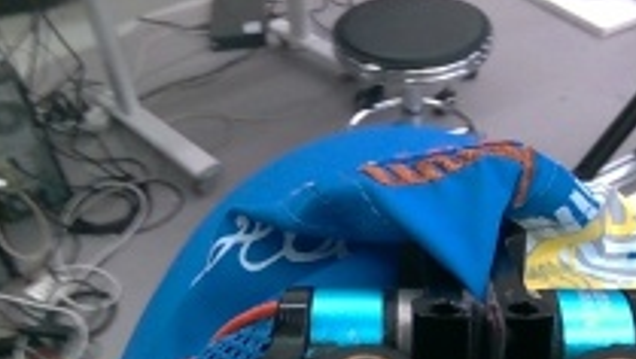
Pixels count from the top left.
estimated depth of pixel (x=65, y=269) = 5 feet.
direct distance pixel (x=16, y=235)–pixel (x=616, y=314) = 5 feet.
pixel (x=174, y=171) distance from lens = 6 feet.
pixel (x=531, y=132) range from camera = 6 feet.
pixel (x=16, y=235) z distance from camera = 5 feet.
depth reading for pixel (x=369, y=120) = 5 feet.
